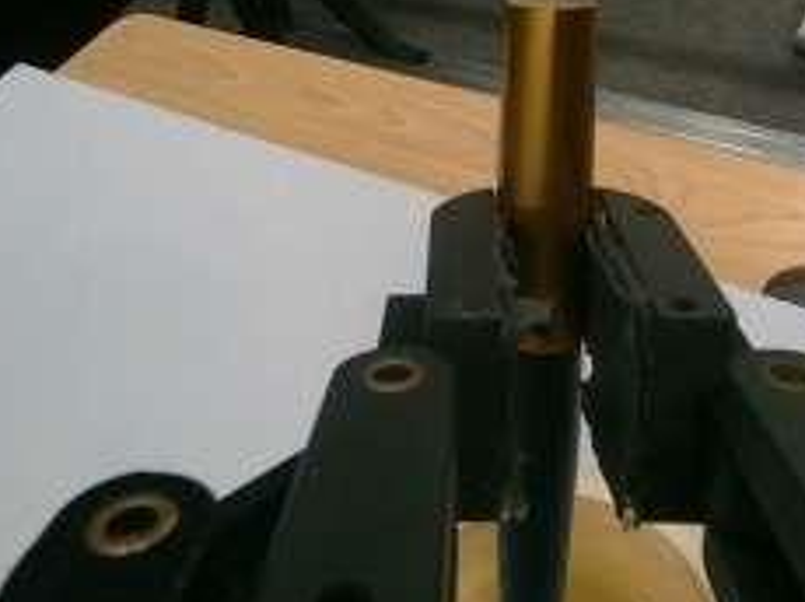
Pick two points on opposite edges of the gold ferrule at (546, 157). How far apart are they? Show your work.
Physical size ≈ 4.1 cm
Edge pixels: (541, 352), (550, 9)
Size in pixels = √((550 − 541)² + (352 − 9)²) = 343 px
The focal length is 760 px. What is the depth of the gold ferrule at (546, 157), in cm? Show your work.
Distance from the camera = focal length × physical size / size in pixels = 760 × 4.1 / 343 = 9.1 cm
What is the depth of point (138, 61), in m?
0.566
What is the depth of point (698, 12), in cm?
145.7
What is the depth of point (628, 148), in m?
0.436
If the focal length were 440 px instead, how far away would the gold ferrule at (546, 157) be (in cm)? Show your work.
Distance from the camera = focal length × physical size / size in pixels = 440 × 4.1 / 343 = 5.3 cm
